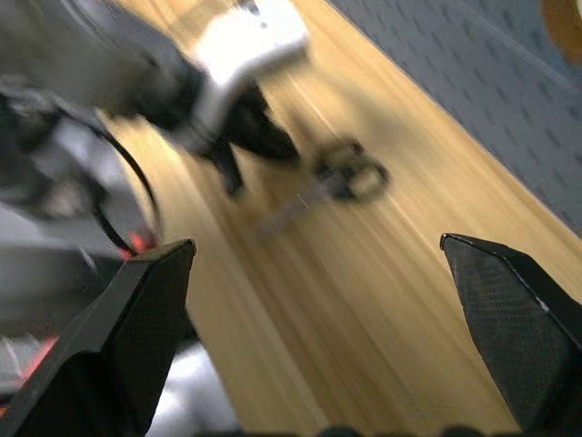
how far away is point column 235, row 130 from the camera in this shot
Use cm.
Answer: 25.2
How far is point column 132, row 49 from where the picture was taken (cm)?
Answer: 19.1
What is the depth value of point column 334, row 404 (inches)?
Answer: 10.0
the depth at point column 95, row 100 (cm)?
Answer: 19.8
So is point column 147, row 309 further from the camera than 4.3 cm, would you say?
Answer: Yep
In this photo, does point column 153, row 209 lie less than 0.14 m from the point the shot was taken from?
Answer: Nope
